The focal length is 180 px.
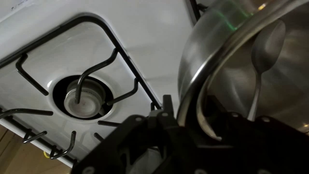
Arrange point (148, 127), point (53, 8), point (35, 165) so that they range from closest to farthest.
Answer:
point (148, 127), point (53, 8), point (35, 165)

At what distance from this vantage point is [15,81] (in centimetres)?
27.0

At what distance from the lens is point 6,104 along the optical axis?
28.9 cm

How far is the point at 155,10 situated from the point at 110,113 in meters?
0.20

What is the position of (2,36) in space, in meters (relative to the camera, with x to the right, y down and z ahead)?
(-0.192, -0.063, 0.222)

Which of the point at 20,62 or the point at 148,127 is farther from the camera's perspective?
the point at 20,62

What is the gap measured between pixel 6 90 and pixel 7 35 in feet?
0.33

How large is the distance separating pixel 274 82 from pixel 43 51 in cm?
29.7

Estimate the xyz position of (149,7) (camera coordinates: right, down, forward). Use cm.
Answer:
(-0.8, -9.8, 21.8)

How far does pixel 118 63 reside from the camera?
266mm

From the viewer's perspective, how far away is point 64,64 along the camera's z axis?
26.5cm

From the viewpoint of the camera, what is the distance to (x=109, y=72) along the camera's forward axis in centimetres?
27.9

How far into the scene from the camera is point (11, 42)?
0.23 metres

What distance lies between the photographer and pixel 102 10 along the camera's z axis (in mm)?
215

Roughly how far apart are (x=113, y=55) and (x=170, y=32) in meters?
0.08

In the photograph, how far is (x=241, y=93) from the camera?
204mm

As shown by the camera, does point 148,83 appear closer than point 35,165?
Yes

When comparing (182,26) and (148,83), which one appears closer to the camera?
(182,26)

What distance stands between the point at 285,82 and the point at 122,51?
0.20m

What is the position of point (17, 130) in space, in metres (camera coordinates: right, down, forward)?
(-0.236, 0.073, 0.302)

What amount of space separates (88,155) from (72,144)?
24.4cm

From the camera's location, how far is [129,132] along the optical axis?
4.11 inches

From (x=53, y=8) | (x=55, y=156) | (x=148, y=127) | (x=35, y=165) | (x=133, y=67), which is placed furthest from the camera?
(x=35, y=165)
